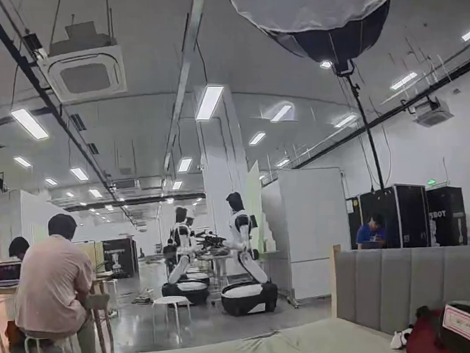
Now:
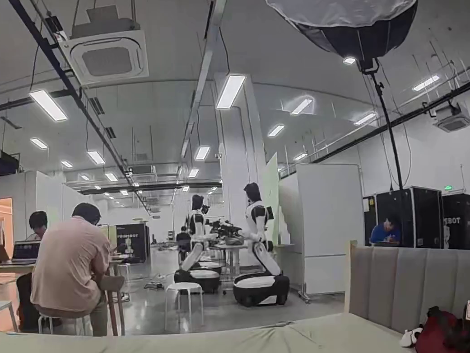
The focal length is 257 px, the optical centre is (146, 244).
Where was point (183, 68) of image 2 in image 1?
[161, 81]
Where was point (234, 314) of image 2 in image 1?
[223, 324]
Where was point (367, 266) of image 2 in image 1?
[352, 270]
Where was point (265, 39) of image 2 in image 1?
[242, 48]
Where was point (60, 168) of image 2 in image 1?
[44, 186]
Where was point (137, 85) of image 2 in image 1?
[118, 100]
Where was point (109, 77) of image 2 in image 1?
[89, 94]
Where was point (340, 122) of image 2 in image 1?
[320, 126]
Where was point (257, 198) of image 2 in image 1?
[240, 207]
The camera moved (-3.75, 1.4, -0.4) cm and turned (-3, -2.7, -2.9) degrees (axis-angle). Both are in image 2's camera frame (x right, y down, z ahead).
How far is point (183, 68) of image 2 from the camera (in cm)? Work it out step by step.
Same point in image 1: (161, 81)
Lens distortion: too large to triangulate
Estimated depth ~ 522.6 cm
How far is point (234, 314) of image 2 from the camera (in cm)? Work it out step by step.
Same point in image 1: (223, 324)
Lens distortion: too large to triangulate
Estimated depth ~ 271.6 cm
